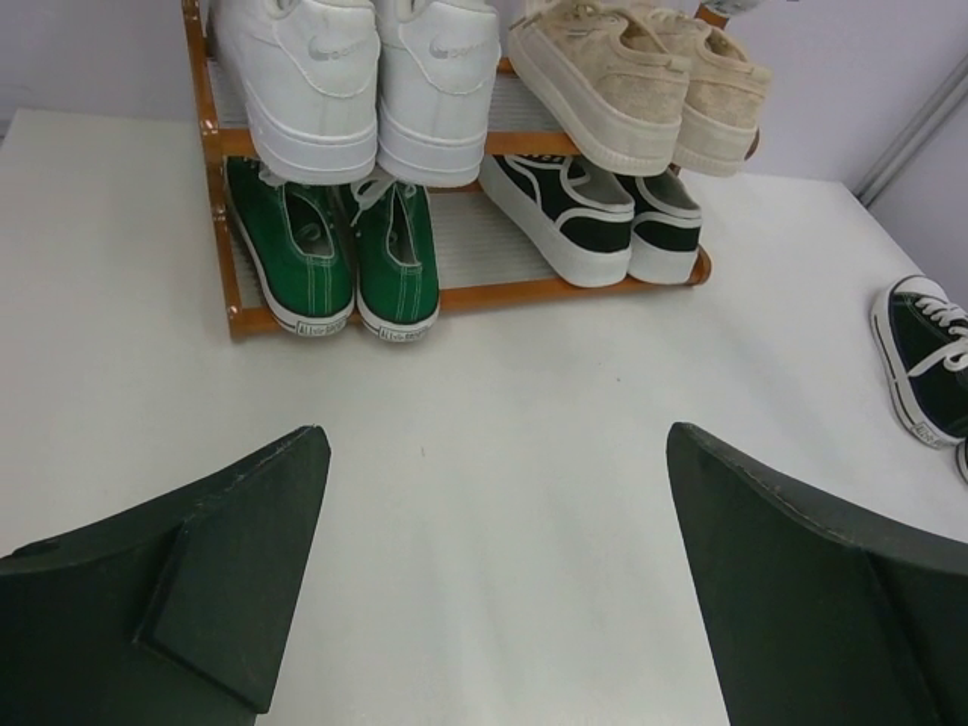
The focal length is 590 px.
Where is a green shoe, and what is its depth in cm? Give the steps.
Location: (283, 220)
Opposite edges: (266, 174), (325, 335)
Size in pixels = sqrt((325 - 266)^2 + (335 - 174)^2) = 171 px
Physical size ≈ 13.7 cm
Depth = focal length * physical size / size in pixels = 590 * 13.7 / 171 = 47.3 cm
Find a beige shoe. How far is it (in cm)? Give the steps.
Location: (593, 61)
Opposite edges: (560, 121), (658, 40)
Size in pixels = sqrt((658 - 560)^2 + (121 - 40)^2) = 127 px
Physical size ≈ 9.6 cm
Depth = focal length * physical size / size in pixels = 590 * 9.6 / 127 = 44.6 cm
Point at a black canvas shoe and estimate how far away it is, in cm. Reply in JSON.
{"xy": [918, 328], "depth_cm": 64.9}
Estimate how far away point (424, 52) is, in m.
0.34
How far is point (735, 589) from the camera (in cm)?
10.6
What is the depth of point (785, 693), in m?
0.09
